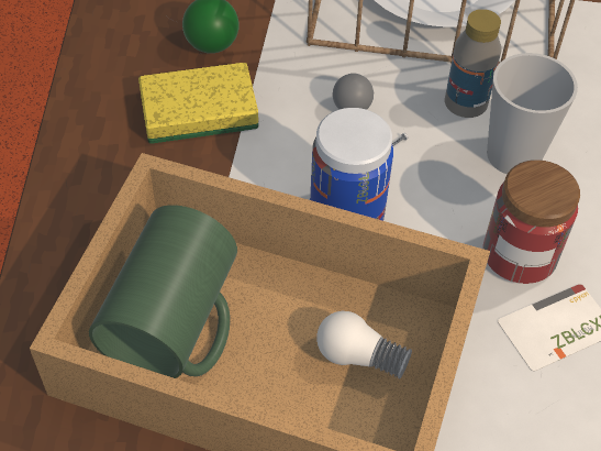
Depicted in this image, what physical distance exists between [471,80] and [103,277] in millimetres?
388

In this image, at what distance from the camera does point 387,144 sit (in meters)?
0.816

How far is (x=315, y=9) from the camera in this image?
3.481 feet

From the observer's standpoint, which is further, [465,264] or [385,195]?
[385,195]

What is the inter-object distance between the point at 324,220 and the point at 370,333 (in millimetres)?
99

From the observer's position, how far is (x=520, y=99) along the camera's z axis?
0.935 metres

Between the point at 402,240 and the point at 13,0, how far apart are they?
1.604m

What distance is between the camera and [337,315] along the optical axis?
79.8 cm

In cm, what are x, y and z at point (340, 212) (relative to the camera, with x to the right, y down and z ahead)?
(3.2, -1.0, 81.7)

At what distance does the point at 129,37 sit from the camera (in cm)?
104.1

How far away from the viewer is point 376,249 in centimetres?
82.4

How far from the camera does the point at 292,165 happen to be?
37.14 inches

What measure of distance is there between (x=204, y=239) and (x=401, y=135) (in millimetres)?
273

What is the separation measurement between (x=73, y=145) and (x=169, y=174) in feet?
0.525

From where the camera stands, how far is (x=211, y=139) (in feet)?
3.154

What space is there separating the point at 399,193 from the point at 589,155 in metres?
0.189

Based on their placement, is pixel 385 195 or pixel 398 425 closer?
pixel 398 425

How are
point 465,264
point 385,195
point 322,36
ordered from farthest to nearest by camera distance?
point 322,36
point 385,195
point 465,264

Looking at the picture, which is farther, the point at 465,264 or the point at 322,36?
the point at 322,36

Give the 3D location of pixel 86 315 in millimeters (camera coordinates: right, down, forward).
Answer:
(-169, 71, 793)

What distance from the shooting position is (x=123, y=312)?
727 millimetres

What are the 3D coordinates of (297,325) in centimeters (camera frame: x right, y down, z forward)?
(-0.3, 8.3, 83.7)

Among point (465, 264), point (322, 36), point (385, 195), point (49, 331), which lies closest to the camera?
point (49, 331)
